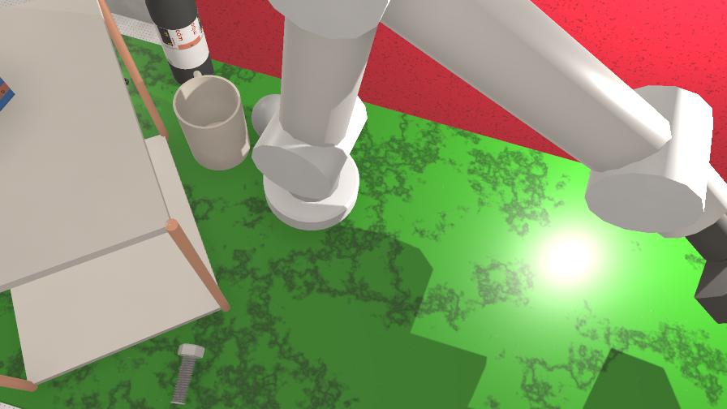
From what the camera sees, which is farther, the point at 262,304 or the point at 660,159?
the point at 262,304

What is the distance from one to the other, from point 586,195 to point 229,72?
1.779ft

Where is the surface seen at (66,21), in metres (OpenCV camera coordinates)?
(-0.269, -0.166, 0.452)

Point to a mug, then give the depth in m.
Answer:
[212,109], 0.691 m

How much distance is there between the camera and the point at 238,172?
27.19 inches

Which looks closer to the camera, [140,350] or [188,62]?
[140,350]

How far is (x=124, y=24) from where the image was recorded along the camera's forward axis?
6.518 feet

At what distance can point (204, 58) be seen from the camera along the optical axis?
712 mm

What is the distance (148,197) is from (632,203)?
16.68 inches

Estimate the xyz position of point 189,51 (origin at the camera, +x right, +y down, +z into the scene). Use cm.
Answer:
(-23.8, -20.9, 68.2)

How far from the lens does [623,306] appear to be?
0.655 meters

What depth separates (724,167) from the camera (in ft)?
3.620

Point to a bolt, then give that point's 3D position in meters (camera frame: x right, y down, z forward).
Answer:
(186, 370), at (-0.198, 0.186, 0.557)

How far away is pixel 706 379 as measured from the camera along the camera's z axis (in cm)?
62.3

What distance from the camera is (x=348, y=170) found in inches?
26.27

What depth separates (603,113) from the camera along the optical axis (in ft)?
1.311

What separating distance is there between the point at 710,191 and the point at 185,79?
2.169 ft

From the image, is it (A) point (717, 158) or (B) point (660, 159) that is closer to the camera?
(B) point (660, 159)

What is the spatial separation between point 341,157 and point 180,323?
0.274 meters
